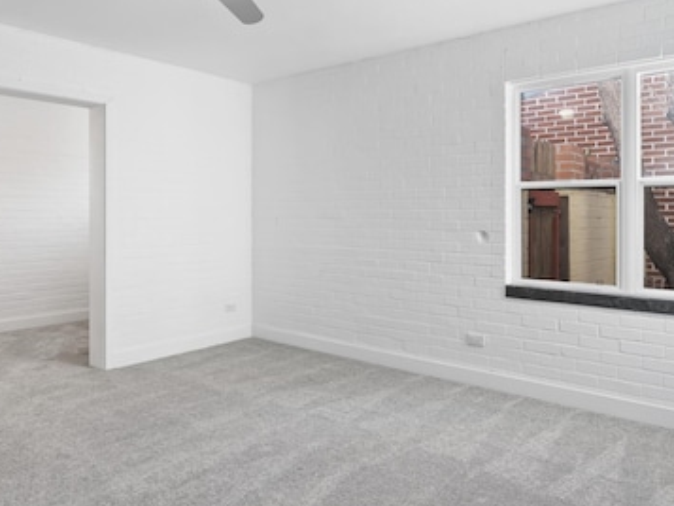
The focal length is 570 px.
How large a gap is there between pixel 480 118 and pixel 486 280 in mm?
1226

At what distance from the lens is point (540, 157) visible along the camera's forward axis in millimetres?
4159

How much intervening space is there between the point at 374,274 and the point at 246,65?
224 cm

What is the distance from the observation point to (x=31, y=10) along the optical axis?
3.61 meters

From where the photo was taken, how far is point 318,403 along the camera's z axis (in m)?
3.94

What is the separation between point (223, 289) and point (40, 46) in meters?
2.71

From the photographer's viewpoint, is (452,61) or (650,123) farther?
(452,61)

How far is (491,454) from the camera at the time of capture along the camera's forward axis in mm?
3160

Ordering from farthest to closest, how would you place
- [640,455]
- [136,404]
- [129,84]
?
[129,84] > [136,404] > [640,455]

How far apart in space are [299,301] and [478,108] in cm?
249

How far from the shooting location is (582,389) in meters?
3.88

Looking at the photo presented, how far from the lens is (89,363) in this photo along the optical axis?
4.83 m

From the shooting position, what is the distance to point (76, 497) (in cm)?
261

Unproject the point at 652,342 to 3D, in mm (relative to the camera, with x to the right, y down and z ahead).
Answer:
(1941, 541, 3610)

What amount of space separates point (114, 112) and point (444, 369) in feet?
11.2

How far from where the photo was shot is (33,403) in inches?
151

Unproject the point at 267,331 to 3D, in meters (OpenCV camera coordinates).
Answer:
(-0.72, 0.78, 5.80)

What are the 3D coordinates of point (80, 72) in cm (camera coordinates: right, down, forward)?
(-206, -145, 437)

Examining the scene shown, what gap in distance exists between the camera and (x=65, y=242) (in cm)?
662

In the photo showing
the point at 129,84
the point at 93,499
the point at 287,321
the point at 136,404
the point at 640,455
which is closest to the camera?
the point at 93,499

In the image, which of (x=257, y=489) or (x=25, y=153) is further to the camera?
(x=25, y=153)

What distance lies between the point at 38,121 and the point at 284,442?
503cm

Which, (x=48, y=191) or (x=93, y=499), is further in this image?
(x=48, y=191)
